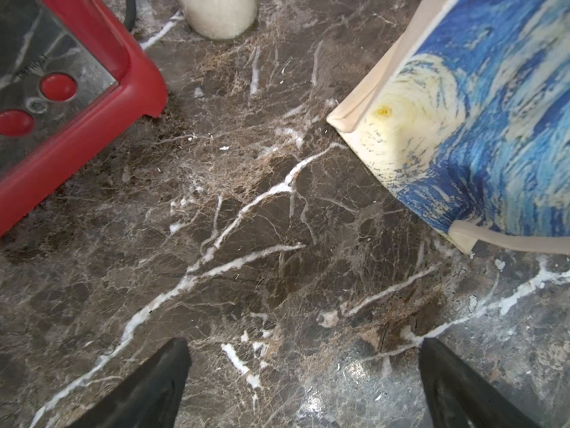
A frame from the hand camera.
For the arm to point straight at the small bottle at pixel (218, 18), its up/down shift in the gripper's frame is 5 inches up.
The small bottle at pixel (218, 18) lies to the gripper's left.
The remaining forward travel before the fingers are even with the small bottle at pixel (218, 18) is 7 inches.
